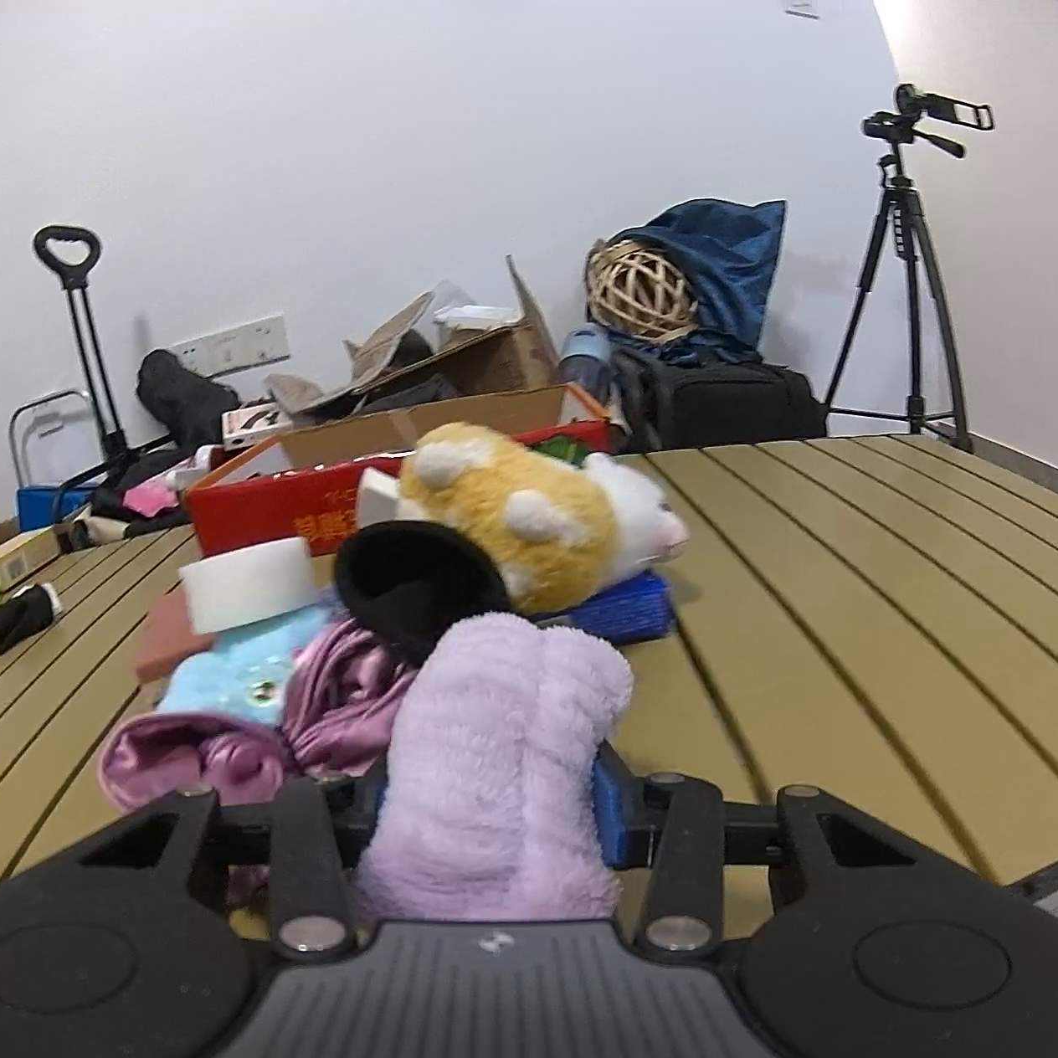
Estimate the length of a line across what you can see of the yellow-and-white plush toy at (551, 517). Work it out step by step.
Actual size ≈ 10.5 cm
Endpoints: (437, 428), (628, 578)
Size in the image = sqrt((628 - 437)^2 + (578 - 428)^2) = 243 px
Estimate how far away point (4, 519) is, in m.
1.203
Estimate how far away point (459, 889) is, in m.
0.091
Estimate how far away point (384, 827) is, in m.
0.096
